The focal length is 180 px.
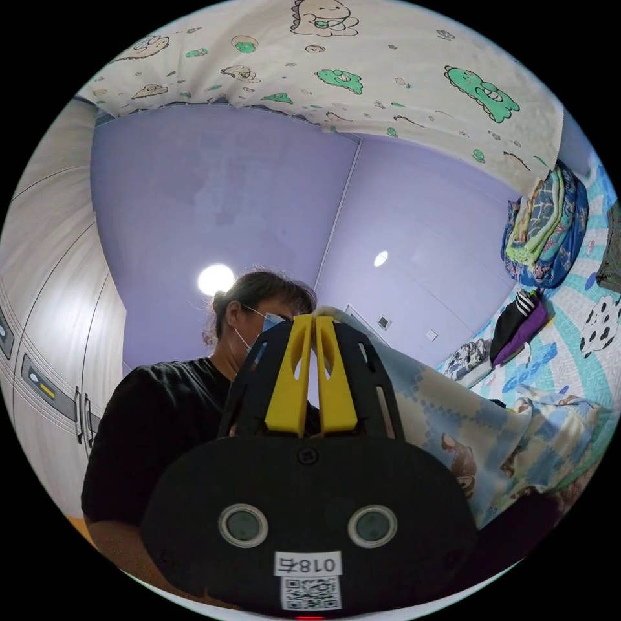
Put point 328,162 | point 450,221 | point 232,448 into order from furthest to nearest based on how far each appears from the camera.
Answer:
1. point 328,162
2. point 450,221
3. point 232,448

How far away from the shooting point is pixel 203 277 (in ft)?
6.618

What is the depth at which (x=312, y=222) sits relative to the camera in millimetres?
2275

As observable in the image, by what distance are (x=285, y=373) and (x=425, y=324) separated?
6.472ft

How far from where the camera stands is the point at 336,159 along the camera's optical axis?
1.733m

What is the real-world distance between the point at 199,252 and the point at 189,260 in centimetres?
15.5

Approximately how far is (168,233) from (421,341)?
2952 millimetres

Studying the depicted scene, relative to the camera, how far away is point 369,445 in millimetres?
46

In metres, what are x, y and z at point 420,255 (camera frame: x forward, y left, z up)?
(1.559, -1.070, 0.595)

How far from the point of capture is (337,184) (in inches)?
78.93

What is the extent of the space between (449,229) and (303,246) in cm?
185.0

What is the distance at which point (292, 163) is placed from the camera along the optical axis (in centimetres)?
158.3

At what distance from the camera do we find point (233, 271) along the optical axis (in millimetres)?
2184

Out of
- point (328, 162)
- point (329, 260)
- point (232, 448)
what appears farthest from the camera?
point (329, 260)

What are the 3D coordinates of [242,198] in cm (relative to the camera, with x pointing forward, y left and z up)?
(164.1, 74.6, 126.4)

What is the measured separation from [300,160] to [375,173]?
2.858 ft

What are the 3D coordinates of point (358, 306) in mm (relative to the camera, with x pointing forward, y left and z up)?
(2413, -626, 134)

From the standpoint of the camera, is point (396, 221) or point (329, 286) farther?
point (329, 286)

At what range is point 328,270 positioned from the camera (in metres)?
2.765

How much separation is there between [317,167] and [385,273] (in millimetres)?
1485

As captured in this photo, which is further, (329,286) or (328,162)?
(329,286)

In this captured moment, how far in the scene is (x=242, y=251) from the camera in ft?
6.831

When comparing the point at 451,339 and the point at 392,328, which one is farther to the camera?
the point at 392,328
